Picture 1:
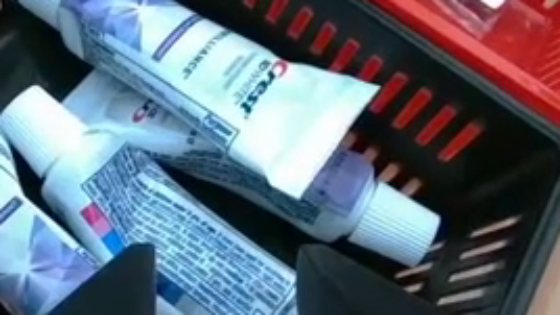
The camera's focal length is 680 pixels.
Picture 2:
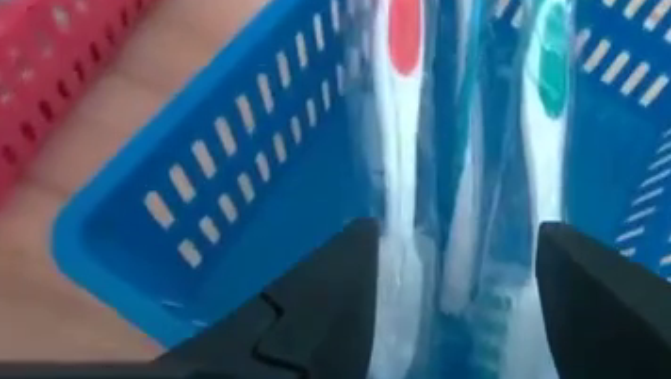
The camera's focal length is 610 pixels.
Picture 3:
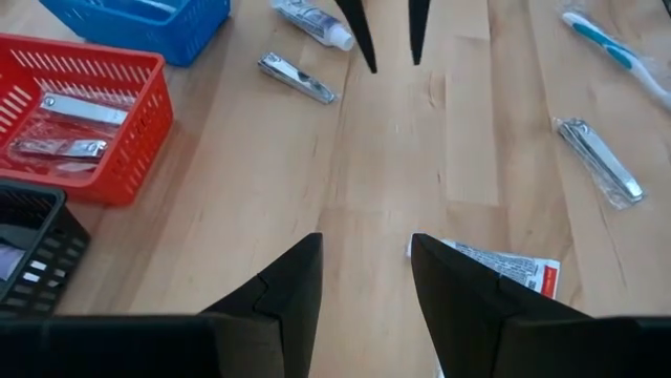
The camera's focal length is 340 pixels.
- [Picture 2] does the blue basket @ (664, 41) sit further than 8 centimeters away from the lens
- yes
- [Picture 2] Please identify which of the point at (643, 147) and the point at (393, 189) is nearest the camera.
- the point at (393, 189)
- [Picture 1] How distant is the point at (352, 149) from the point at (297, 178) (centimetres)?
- 3.9 centimeters
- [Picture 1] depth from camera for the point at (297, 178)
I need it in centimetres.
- 15.3 centimeters
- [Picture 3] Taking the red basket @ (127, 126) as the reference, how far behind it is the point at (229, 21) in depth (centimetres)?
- 12.8 centimeters
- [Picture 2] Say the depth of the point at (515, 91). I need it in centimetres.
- 14.1 centimeters
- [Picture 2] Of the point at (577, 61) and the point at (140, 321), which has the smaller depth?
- the point at (140, 321)
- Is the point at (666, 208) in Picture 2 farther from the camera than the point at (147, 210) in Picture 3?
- no
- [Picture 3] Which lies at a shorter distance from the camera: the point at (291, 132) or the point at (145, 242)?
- the point at (145, 242)
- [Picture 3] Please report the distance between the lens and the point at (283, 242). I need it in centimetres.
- 24.2 centimeters
